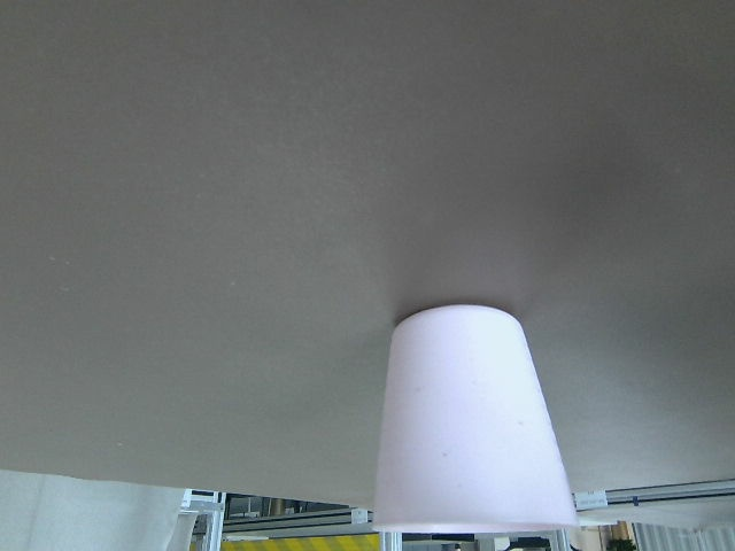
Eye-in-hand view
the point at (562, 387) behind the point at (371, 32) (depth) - 21.7 centimetres
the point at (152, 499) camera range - 127.7 centimetres
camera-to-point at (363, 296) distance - 21.8 centimetres
